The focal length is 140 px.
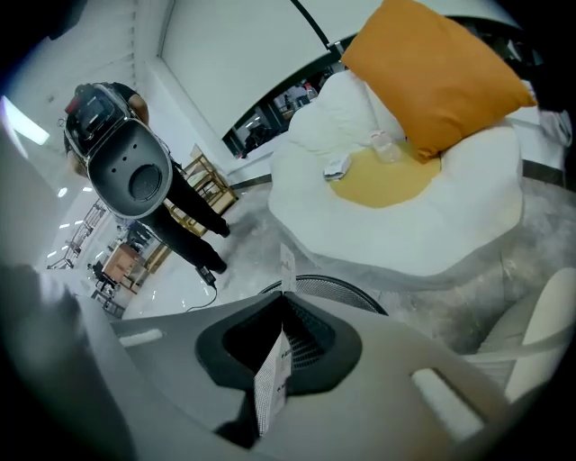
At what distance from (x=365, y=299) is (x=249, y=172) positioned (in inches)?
67.50

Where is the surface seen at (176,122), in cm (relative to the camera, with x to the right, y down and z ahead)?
(-172.6, -166.5, 150.2)

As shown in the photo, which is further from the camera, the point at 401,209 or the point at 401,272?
the point at 401,209

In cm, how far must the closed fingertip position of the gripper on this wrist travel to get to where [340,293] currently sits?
10.0

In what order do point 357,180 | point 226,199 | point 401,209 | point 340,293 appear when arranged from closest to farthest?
point 340,293 → point 401,209 → point 357,180 → point 226,199

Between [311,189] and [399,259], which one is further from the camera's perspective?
[311,189]

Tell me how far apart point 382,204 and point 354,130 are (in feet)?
1.274

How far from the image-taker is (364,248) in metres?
0.282

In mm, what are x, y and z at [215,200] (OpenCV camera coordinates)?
(-868, -337, 1578)

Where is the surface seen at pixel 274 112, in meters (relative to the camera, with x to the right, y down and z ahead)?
(-0.116, -1.170, 1.156)

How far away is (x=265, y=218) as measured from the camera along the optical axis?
0.944m

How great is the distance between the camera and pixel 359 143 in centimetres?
48.0

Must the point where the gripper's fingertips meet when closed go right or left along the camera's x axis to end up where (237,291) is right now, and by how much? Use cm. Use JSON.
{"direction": "left", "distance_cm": 22.2}

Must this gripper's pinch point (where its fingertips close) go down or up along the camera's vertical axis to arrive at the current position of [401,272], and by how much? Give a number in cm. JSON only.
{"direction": "down", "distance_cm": 3.7}

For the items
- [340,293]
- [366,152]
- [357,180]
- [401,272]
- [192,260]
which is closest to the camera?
[340,293]

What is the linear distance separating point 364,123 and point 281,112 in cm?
117.7

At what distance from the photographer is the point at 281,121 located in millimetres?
1230

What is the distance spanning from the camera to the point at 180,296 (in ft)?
2.687

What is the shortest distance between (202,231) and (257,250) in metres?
1.155

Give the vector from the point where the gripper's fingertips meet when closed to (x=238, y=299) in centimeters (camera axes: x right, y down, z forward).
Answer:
(-20.6, 27.2, 45.0)

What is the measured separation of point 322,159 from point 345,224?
0.317 m

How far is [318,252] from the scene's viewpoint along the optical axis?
1.107 ft

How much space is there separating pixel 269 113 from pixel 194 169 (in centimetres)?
149.6

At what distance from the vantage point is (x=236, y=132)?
1.766 metres

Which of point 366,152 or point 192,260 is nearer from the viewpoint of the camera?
point 366,152

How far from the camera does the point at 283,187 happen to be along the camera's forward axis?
0.493 metres

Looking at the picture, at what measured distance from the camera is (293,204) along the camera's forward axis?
441mm
